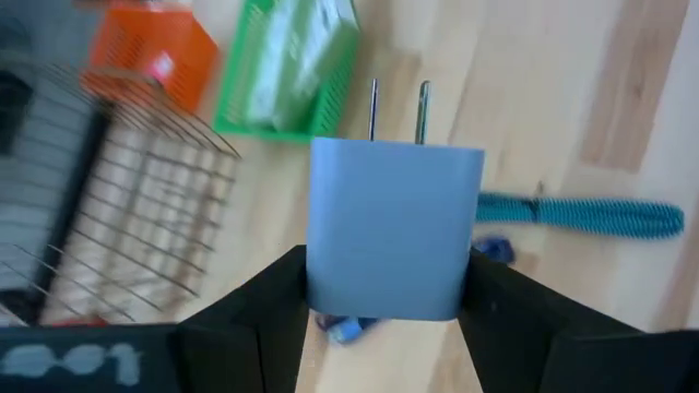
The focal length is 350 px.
Camera-wise, the surface at (253, 74) or the surface at (311, 234), which is closer?
That would be the surface at (311, 234).
Camera-wise, the pale-blue cube @ (393, 223) or the surface at (326, 134), which is closer?
That would be the pale-blue cube @ (393, 223).
Camera-wise, the surface at (58, 276) or the surface at (521, 350), which is closer?
That would be the surface at (521, 350).
